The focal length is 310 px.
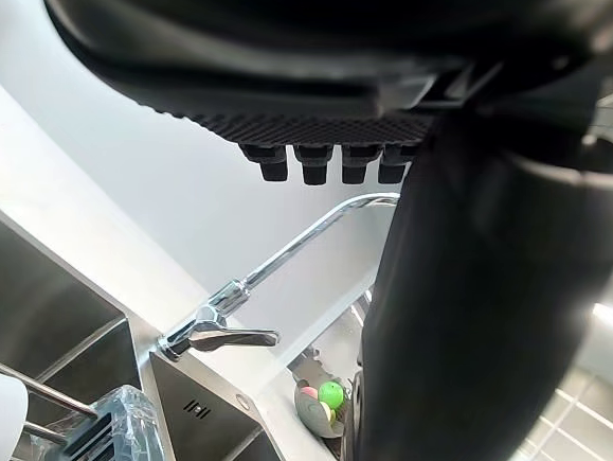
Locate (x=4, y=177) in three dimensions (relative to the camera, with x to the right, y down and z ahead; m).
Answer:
(-0.407, -0.071, 0.450)

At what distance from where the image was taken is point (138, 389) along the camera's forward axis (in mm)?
339

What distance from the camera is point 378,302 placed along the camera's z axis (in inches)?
2.83

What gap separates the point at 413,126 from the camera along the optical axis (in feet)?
0.200

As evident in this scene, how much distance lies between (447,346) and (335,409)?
3.430 feet

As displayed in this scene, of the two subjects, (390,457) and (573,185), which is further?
(390,457)

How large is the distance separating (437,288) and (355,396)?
0.050 meters

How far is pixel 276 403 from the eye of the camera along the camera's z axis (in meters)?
0.841

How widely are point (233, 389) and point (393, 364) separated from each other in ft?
2.034

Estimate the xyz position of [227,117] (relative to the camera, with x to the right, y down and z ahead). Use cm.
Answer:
(-1.5, -2.1, 6.2)

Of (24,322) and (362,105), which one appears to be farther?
(24,322)

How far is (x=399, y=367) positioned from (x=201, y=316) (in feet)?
1.423

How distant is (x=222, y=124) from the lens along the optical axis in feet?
0.219

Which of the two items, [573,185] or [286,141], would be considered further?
[286,141]

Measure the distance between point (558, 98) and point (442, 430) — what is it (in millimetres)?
66

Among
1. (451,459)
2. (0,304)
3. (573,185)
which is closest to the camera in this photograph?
(573,185)

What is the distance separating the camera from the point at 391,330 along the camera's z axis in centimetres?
6.6

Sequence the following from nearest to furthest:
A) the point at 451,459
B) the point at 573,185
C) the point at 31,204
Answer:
the point at 573,185
the point at 451,459
the point at 31,204

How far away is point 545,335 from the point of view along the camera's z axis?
0.176ft

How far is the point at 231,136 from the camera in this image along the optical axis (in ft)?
0.246

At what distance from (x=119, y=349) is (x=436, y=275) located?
445 millimetres

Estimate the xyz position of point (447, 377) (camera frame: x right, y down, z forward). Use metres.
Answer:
(0.028, 0.029, 0.060)

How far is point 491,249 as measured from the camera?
51 millimetres
